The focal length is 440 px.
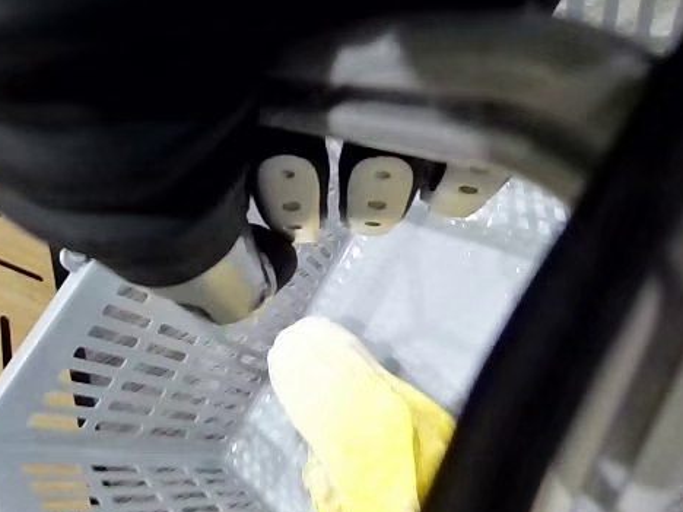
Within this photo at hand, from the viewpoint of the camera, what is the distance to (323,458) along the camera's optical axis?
265 mm

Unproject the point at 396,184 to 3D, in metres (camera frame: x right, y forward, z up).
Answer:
(0.012, 0.097, 0.016)

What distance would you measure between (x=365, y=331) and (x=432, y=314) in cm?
5.3

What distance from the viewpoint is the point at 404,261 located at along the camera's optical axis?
1.168ft

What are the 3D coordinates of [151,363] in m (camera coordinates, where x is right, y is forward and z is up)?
(-0.124, 0.279, -0.071)

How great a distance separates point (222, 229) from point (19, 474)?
0.229 m

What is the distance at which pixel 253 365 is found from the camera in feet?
1.139

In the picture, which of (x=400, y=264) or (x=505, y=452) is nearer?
(x=505, y=452)

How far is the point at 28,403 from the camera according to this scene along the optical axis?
0.748 feet

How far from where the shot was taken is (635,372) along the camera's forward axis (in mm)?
55

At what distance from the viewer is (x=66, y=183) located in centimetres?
5.7

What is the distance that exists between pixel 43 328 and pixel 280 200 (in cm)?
20.1

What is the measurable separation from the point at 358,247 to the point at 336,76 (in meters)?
0.312

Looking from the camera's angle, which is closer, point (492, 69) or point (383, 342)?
point (492, 69)

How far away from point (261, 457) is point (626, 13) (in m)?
0.345

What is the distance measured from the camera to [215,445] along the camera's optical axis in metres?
0.338

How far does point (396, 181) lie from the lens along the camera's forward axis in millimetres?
96

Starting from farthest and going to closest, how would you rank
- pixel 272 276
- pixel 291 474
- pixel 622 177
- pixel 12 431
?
pixel 291 474 → pixel 12 431 → pixel 272 276 → pixel 622 177

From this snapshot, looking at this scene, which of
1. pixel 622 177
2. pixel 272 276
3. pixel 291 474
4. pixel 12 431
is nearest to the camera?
pixel 622 177

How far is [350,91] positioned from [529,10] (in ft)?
0.083

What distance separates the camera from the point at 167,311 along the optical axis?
0.906 feet

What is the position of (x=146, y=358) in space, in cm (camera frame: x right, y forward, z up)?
(-12.6, 27.6, -6.6)

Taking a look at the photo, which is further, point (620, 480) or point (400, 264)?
point (400, 264)
